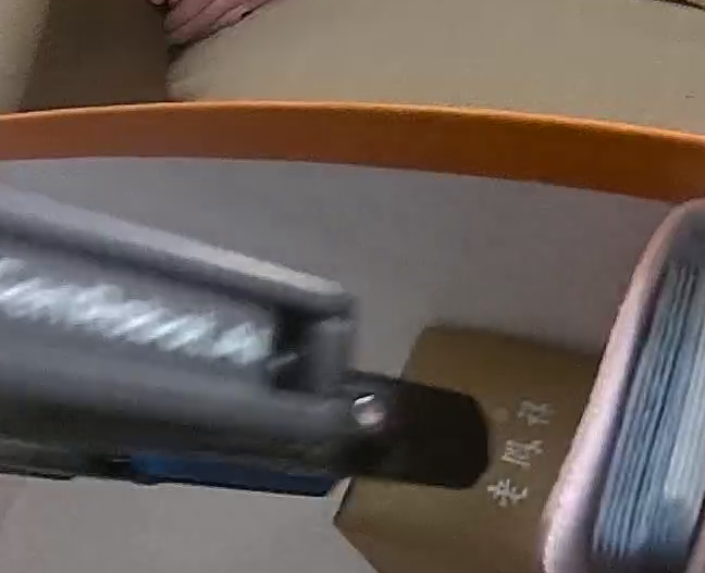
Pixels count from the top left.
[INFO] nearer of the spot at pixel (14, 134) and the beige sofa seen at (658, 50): spot at pixel (14, 134)
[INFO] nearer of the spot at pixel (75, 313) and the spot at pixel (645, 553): spot at pixel (75, 313)
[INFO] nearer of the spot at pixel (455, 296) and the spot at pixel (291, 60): spot at pixel (455, 296)
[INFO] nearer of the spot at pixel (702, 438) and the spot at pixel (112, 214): spot at pixel (702, 438)
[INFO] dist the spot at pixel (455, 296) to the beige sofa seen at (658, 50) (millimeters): 174
